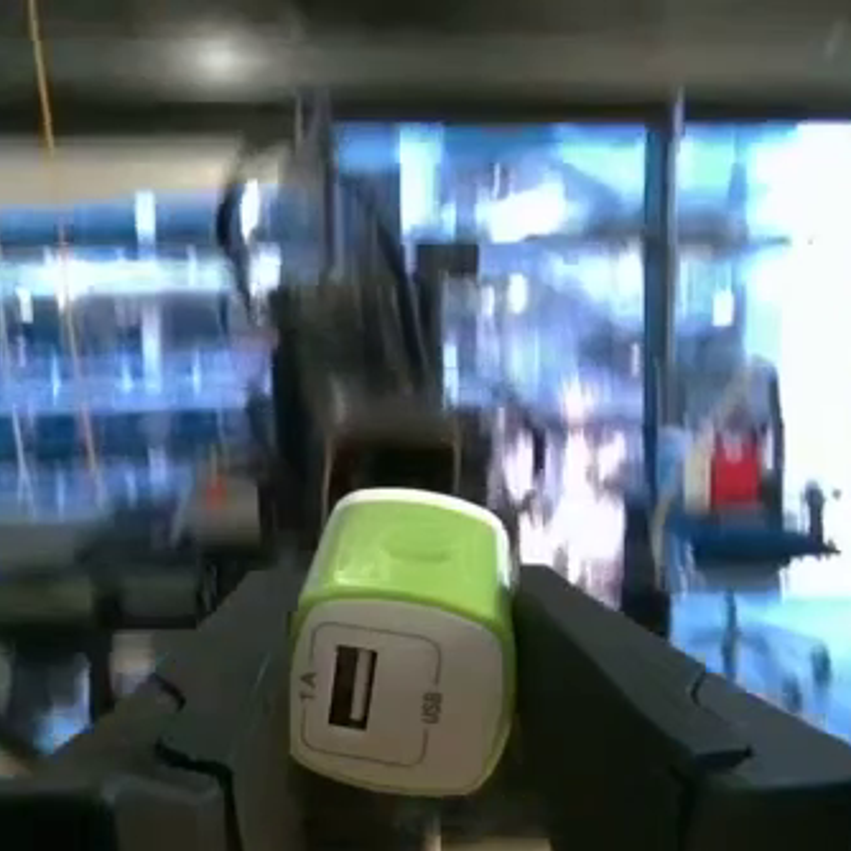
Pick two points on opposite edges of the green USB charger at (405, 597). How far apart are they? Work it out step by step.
Real span ≈ 3.6 cm
Endpoints: (398, 794), (410, 491)
Span in the image = √((410 − 398)² + (794 − 491)²) = 303 px
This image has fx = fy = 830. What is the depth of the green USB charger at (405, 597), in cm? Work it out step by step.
Depth = focal length × real span / span in the image = 830 × 3.6 / 303 = 9.9 cm
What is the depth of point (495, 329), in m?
3.47
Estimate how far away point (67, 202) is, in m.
3.23
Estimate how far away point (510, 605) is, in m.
0.10
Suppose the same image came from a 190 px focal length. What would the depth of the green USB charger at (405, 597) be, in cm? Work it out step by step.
Depth = focal length × real span / span in the image = 190 × 3.6 / 303 = 2.3 cm
